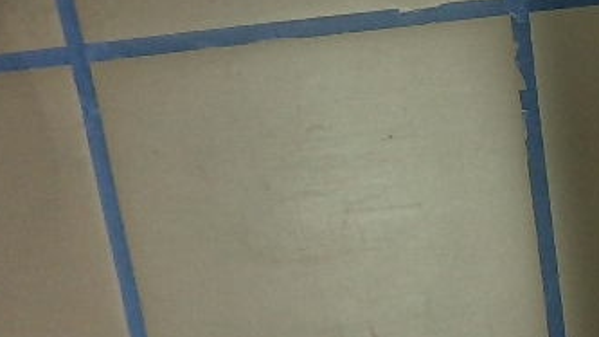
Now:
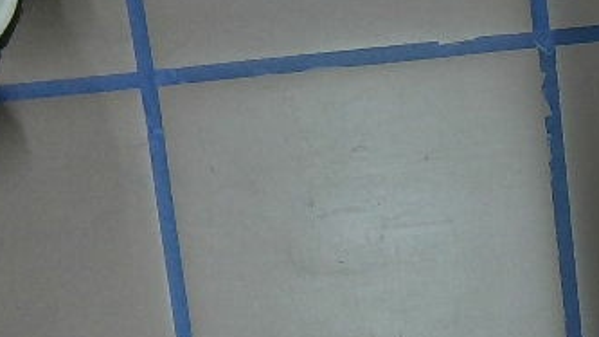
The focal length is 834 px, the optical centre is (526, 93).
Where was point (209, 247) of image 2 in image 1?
[157, 236]
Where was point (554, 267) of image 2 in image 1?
[532, 252]
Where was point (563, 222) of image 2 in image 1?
[541, 204]
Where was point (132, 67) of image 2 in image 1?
[59, 41]
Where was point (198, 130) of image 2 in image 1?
[138, 111]
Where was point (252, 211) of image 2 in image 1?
[202, 197]
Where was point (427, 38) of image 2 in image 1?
[386, 6]
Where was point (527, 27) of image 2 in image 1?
out of view
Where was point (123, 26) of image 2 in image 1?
out of view
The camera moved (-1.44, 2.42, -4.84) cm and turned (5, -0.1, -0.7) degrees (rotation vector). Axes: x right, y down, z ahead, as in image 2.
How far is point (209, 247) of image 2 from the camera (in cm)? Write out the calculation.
In image 1: (157, 236)
Lens distortion: small
Without the rotation = (157, 236) rotated by (-5, 0.1, 0.7) degrees = (150, 307)
Parallax in y = 307 − 247 = 60 px
Pixels from centre = 307 − 93 = 214 px
Depth = (focal length × move down − pixels from centre × move ahead) / parallax = (834 × 2.42 − 214 × (-4.84)) / 60 = (2018.28 − (-1035.76)) / 60 = 3054.04 / 60 = 50.9 cm
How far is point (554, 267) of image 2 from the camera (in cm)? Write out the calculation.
In image 1: (532, 252)
Lens distortion: small
Without the rotation = (532, 252) rotated by (-5, 0.1, 0.7) degrees = (531, 329)
Parallax in y = 329 − 267 = 62 px
Pixels from centre = 329 − 93 = 236 px
Depth = (focal length × move down − pixels from centre × move ahead) / parallax = (834 × 2.42 − 236 × (-4.84)) / 62 = (2018.28 − (-1142.24)) / 62 = 3160.52 / 62 = 51.0 cm
